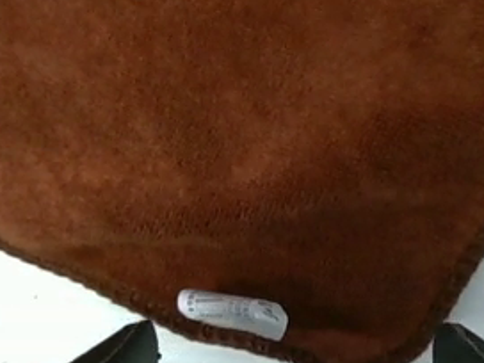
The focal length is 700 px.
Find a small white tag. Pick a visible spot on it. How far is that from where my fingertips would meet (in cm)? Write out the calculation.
Where the fingertips would meet: at (294, 343), depth ≈ 14.9 cm
Small white tag: at (232, 314), depth ≈ 17.6 cm
Ahead = object depth - fingertip depth = 17.6 - 14.9 = 2.7 cm
Right of the fingertips ≈ -1.6 cm
Down from the fingertips ≈ -0.4 cm
Total distance = √(ahead² + right² + down²) = √(2.7² + (-1.6)² + (-0.4)²) = 3.2 cm
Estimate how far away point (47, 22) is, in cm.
16.4
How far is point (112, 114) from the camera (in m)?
0.168
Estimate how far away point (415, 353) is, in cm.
17.6
